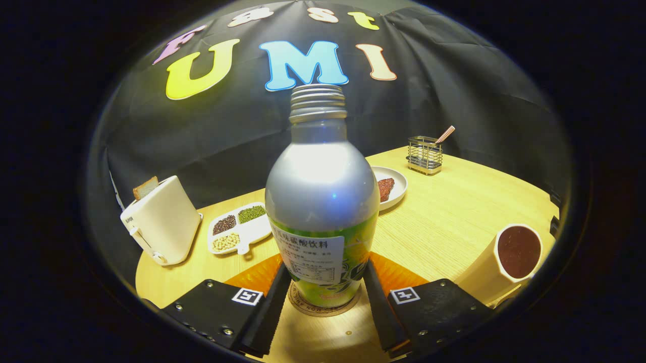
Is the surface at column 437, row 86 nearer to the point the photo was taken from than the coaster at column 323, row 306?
no
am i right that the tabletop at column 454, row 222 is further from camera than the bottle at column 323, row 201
yes
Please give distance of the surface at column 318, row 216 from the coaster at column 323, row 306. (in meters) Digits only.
0.13
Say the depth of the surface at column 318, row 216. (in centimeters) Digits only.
7
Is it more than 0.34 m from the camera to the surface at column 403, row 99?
yes
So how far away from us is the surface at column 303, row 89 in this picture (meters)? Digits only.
0.07
